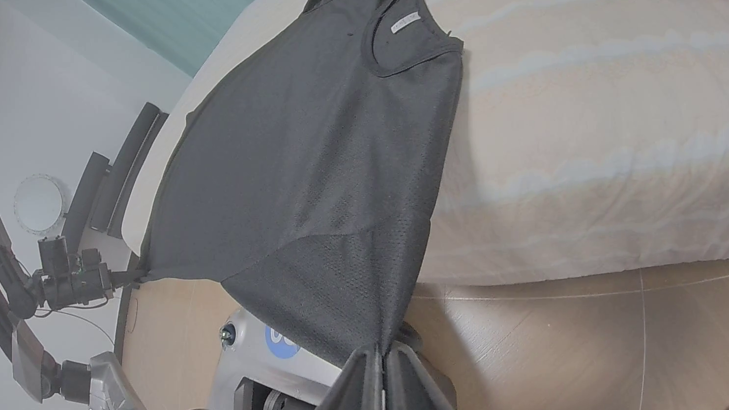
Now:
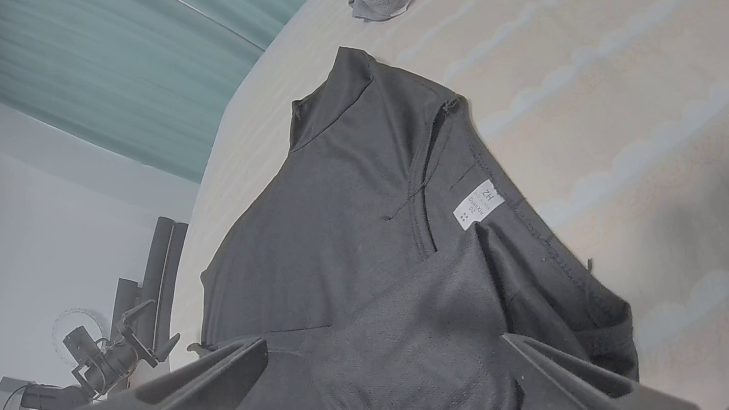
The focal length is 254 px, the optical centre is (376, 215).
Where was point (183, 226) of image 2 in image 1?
[165, 115]
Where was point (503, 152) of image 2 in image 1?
[434, 3]
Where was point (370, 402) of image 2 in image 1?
[294, 136]
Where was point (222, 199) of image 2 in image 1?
[222, 65]
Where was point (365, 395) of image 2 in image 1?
[292, 133]
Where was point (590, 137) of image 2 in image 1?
out of view
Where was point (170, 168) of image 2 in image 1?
[171, 58]
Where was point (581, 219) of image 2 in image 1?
[463, 23]
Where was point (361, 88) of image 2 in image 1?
out of view
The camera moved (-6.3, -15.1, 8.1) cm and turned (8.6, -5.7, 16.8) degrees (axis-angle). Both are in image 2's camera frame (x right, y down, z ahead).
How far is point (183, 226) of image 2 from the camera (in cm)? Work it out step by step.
Same point in image 1: (165, 115)
Lens distortion: too large to triangulate
Depth by eye: about 204.0 cm
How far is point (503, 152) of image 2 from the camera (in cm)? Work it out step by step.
Same point in image 1: (434, 3)
Lens distortion: too large to triangulate
Depth by eye: about 15.4 cm
